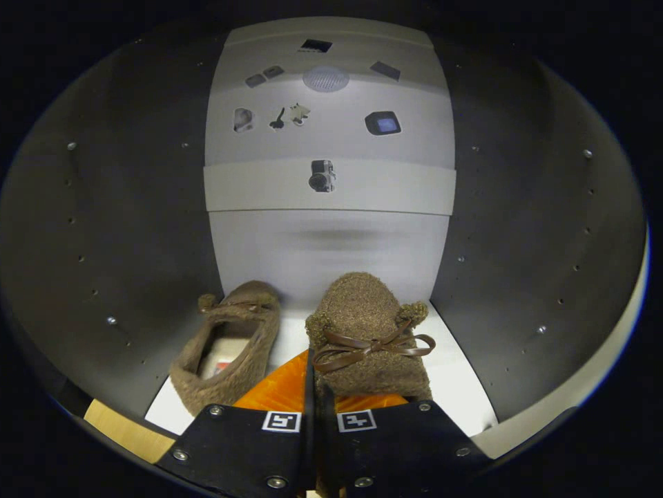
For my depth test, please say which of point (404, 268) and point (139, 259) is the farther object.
point (404, 268)

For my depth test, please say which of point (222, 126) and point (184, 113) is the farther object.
point (222, 126)

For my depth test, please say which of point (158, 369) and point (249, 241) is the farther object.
point (249, 241)

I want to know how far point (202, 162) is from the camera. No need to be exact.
24 cm

